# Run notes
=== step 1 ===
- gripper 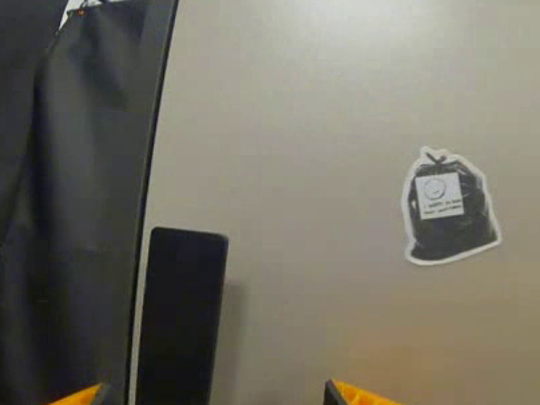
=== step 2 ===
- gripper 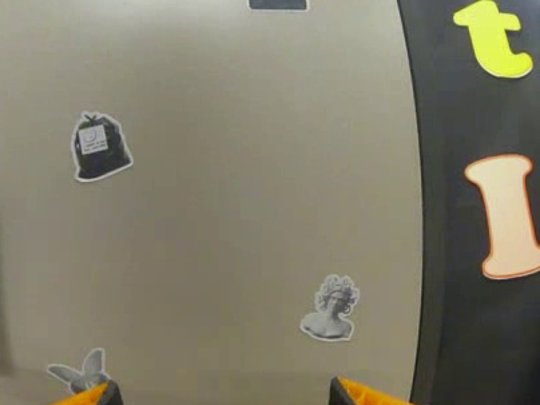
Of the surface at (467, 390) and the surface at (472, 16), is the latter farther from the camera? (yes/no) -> Yes
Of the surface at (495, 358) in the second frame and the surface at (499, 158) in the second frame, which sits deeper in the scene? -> The surface at (499, 158) in the second frame is the more distant one.
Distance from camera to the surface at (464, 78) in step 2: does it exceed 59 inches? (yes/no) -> No
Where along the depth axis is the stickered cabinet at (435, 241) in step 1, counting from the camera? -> The camera is 6.8 inches from the stickered cabinet at (435, 241) in step 1.
